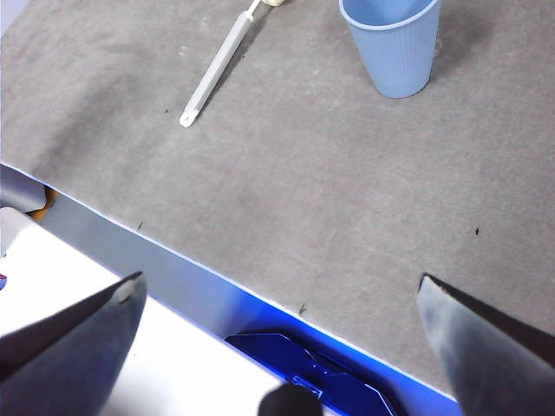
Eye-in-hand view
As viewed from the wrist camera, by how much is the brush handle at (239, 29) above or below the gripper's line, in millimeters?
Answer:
Up: 101 millimetres.
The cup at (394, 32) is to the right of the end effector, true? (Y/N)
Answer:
Y.
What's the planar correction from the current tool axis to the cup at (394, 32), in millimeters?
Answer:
Right: 86 millimetres, up: 88 millimetres.
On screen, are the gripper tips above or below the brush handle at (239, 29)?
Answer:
Below.
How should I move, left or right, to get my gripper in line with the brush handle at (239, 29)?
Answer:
Left.
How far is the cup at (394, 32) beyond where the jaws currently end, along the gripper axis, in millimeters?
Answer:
About 220 millimetres.
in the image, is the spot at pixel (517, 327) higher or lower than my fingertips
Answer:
Lower.
